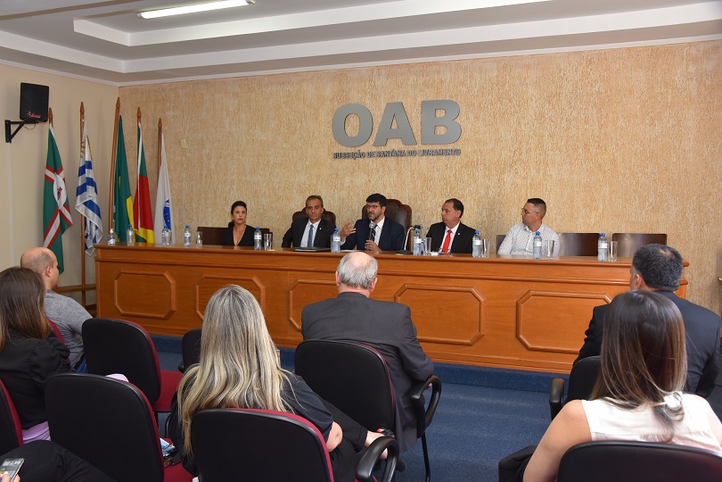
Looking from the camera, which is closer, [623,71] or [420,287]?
[420,287]

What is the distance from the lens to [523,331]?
4.62 metres

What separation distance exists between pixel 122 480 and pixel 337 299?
1.18 meters

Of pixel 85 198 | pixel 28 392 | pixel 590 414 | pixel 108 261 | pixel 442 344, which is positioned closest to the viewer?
pixel 590 414

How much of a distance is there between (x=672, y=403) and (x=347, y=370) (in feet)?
4.24

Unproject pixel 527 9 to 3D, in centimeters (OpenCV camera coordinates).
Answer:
(153, -212, 568)

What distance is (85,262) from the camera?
7973mm

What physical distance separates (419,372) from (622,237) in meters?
3.84

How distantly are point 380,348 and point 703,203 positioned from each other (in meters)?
4.84

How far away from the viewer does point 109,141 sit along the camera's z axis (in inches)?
328

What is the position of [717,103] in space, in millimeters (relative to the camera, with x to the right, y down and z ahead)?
(3485, -1339, 6059)

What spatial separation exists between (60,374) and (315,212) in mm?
4879

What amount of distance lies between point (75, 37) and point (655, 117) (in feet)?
20.3

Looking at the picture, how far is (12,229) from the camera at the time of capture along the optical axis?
719cm

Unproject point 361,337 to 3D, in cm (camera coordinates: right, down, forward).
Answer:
(0, 42, 272)

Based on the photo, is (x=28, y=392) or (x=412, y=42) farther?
(x=412, y=42)

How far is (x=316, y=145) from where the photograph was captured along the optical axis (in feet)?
25.0

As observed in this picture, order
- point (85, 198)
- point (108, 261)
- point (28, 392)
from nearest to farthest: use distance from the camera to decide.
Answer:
point (28, 392), point (108, 261), point (85, 198)

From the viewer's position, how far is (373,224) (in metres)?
6.45

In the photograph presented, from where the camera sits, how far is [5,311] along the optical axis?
7.96 feet

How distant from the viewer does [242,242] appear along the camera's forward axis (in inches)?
271

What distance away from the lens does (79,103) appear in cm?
795
